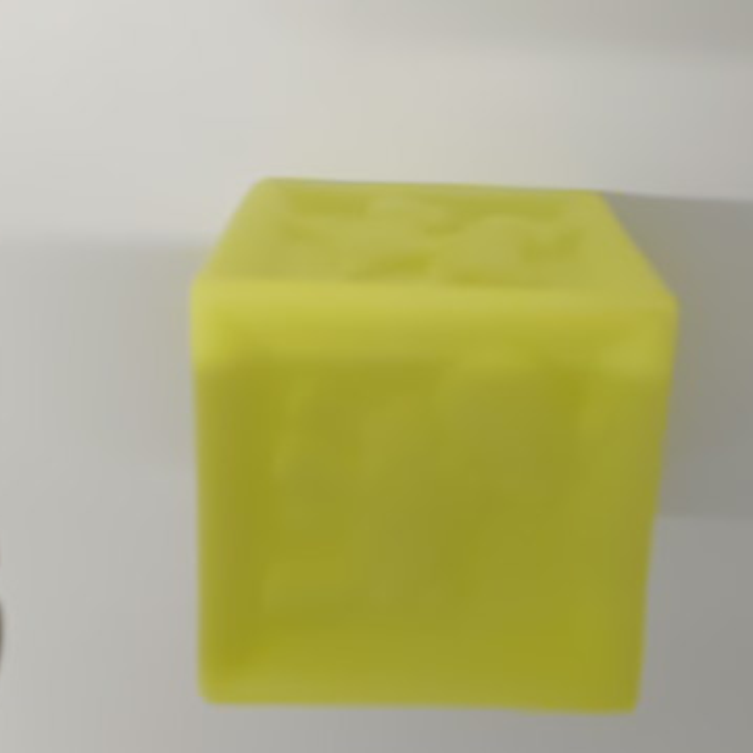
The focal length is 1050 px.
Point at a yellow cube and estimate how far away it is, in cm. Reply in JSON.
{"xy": [432, 363], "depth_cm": 11.4}
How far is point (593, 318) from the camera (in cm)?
11.3
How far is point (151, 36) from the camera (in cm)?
15.4
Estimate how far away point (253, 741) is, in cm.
18.4
